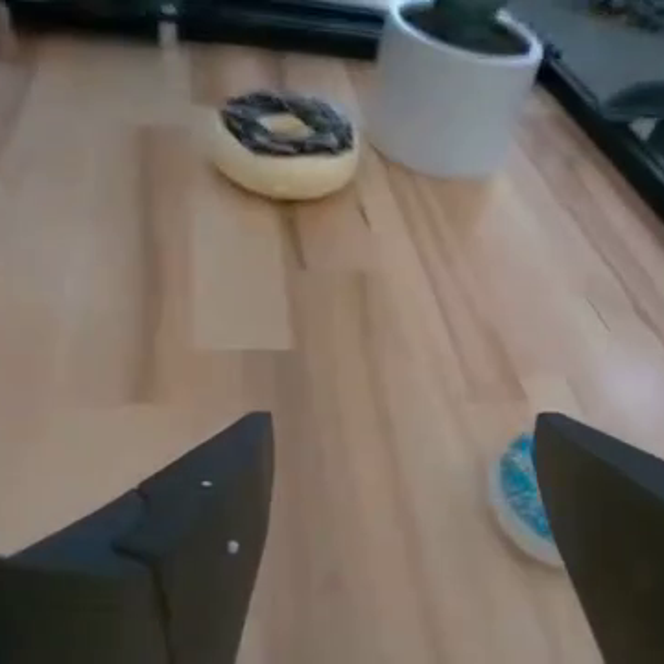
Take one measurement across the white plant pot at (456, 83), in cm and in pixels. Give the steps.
Actual size ≈ 8.9 cm
Edge pixels: (376, 71), (524, 99)
Size in pixels = √((524 - 376)² + (99 - 71)²) = 151 px
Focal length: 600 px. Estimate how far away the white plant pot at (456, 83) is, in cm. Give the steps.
Depth = focal length × actual size / size in pixels = 600 × 8.9 / 151 = 35.4 cm
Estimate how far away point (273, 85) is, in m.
0.416
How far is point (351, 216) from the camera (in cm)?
32.6
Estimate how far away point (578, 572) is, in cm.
9.2
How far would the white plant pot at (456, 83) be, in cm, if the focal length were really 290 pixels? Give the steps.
Depth = focal length × actual size / size in pixels = 290 × 8.9 / 151 = 17.1 cm
